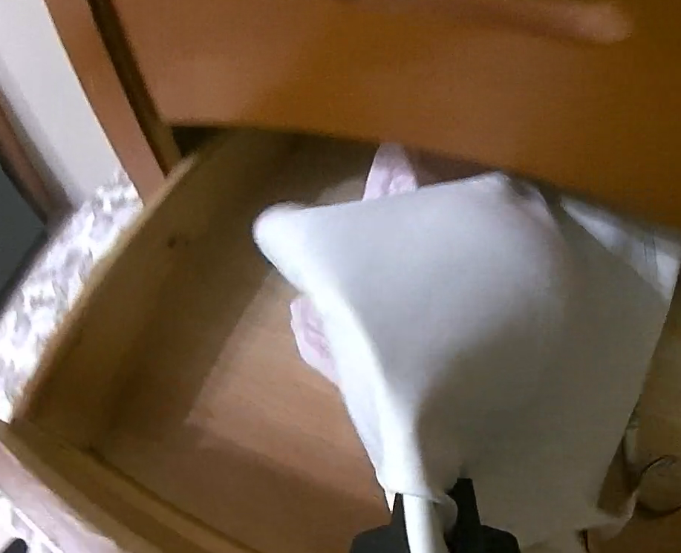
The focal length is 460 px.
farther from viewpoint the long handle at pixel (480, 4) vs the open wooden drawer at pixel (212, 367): open wooden drawer
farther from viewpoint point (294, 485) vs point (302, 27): point (294, 485)
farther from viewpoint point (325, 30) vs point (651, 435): point (651, 435)
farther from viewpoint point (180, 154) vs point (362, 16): point (180, 154)
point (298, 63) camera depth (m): 0.181
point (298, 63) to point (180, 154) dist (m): 0.130
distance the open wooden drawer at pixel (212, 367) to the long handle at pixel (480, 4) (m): 0.225
